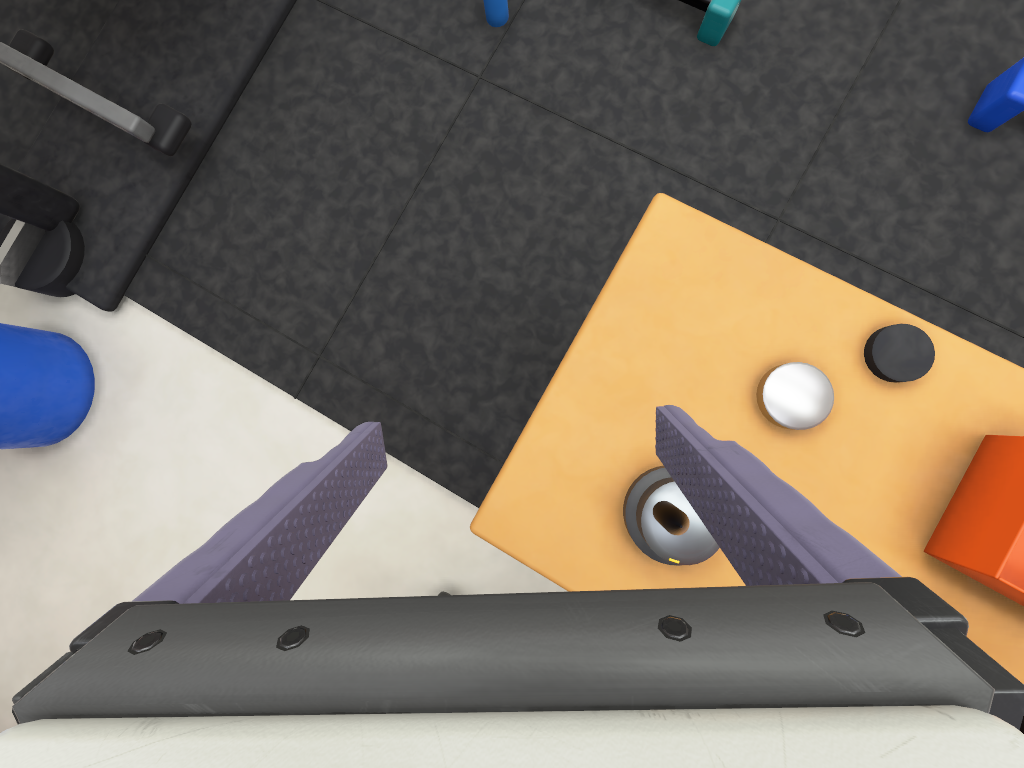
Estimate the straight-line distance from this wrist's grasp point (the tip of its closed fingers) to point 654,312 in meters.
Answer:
0.329

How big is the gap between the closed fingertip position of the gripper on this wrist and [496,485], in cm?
28.7

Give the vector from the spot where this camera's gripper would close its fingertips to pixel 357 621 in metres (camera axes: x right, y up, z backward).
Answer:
(-0.028, -0.013, 0.137)

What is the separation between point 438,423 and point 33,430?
1.192m

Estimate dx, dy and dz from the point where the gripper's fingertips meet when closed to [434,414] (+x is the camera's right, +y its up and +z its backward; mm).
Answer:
(-233, -65, -1084)

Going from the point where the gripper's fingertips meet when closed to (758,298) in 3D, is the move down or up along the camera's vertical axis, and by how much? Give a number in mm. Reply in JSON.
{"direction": "up", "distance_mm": 118}

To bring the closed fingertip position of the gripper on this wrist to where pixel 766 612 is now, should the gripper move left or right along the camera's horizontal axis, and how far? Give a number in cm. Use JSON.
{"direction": "right", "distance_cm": 3.6}

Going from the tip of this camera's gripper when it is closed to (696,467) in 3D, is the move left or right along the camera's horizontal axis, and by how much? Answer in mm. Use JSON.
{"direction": "right", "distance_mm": 61}

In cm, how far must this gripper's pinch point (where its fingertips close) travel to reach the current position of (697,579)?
36.1

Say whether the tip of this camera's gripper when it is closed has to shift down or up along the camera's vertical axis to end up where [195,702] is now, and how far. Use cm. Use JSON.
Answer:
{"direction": "down", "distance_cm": 1.7}

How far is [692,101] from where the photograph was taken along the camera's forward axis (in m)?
1.293

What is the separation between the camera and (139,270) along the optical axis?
55.27 inches

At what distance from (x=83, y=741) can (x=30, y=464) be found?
6.657 ft

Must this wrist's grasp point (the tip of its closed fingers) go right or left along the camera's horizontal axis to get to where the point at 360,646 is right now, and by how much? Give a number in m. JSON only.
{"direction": "left", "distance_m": 0.025}

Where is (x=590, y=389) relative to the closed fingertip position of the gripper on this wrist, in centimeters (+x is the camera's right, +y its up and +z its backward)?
(8.4, 1.9, -27.1)

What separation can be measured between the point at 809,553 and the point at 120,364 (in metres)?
1.864

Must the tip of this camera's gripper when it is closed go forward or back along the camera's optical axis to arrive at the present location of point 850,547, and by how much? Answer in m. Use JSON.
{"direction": "back", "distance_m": 0.112}

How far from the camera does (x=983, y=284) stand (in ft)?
3.906

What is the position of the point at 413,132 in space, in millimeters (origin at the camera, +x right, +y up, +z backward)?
(-309, 789, -1360)

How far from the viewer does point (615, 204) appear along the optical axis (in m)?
1.291
